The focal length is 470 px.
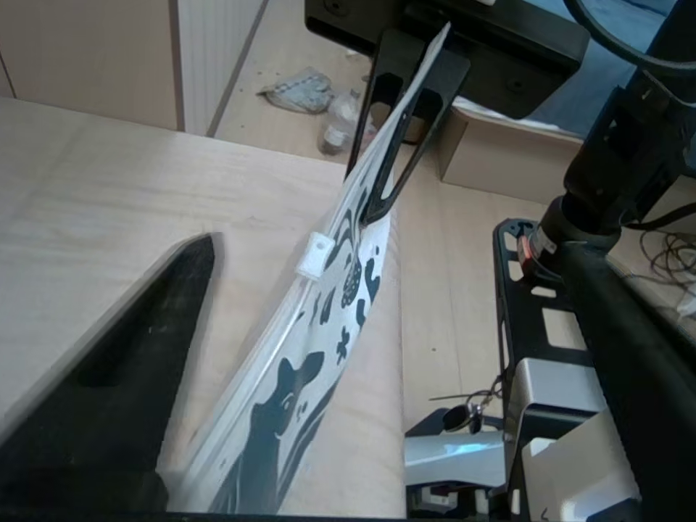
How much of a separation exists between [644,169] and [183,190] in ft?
1.388

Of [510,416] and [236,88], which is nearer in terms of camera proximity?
[510,416]

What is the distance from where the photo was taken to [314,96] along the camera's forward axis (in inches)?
69.54

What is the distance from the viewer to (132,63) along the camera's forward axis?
34.1cm

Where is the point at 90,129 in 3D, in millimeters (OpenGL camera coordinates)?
(-196, 100, -360)

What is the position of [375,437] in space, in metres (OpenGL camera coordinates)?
(0.015, -0.096, -0.253)

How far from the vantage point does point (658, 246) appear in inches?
63.59

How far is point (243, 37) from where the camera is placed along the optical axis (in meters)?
1.864

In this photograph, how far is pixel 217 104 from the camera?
160.3 centimetres

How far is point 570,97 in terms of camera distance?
128.2 centimetres

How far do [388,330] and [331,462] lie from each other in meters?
0.091

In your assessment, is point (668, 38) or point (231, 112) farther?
point (231, 112)

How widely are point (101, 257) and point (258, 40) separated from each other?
1.943 meters

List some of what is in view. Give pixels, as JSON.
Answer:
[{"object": "bag", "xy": [295, 347]}]

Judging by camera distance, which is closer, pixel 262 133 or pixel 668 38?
pixel 668 38

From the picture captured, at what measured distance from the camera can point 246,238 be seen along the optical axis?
0.325 m

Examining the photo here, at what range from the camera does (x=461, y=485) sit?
2.449 feet

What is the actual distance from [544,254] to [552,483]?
271 mm
